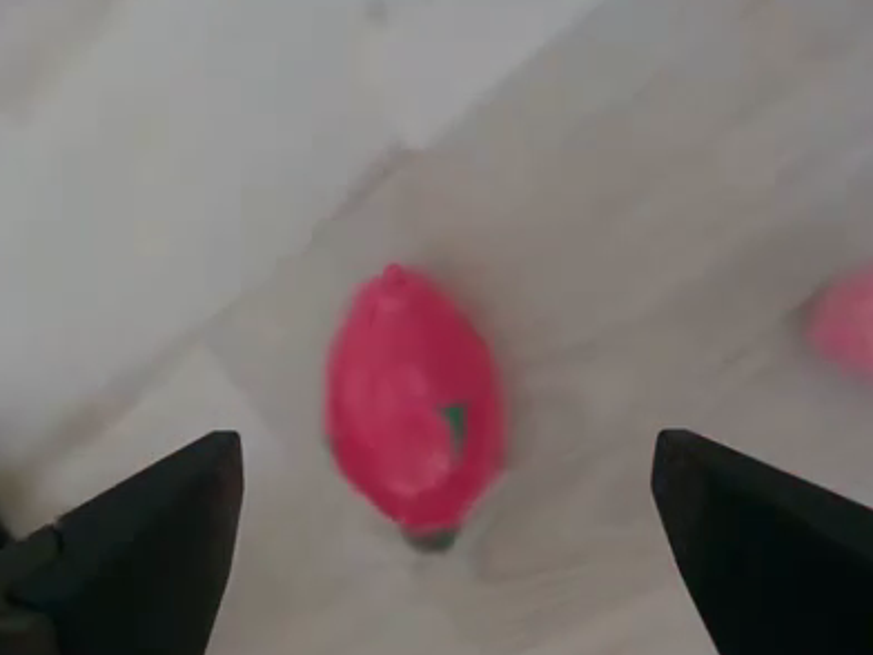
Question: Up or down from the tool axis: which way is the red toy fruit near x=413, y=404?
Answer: down

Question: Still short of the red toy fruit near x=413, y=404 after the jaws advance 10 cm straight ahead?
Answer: no

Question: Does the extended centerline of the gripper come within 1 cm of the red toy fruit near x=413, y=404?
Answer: no

